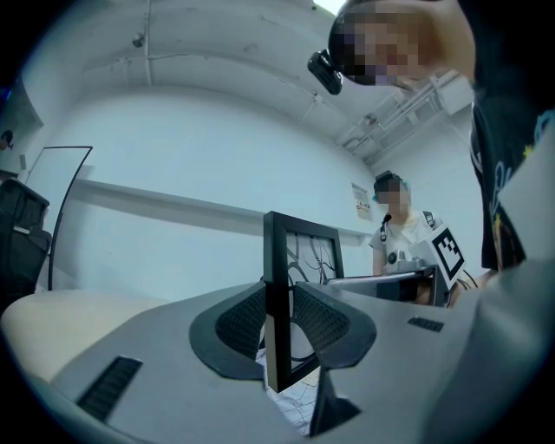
Estimate the distance between the camera and the surface at [299, 332].
[A] 337 mm
[B] 154 mm
[C] 228 mm
[D] 105 mm

D

Estimate depth: the surface at [313, 284].
[A] 498 mm
[B] 48 mm
[C] 104 mm
[D] 228 mm

C

Estimate depth: the surface at [299, 174].
[A] 941 mm
[B] 636 mm
[C] 2064 mm
[D] 1394 mm

D

What's the as-the-crow-flies distance from the surface at [293, 182] to the surface at [205, 127]?
[A] 2056 mm
[B] 3916 mm
[C] 1079 mm

C

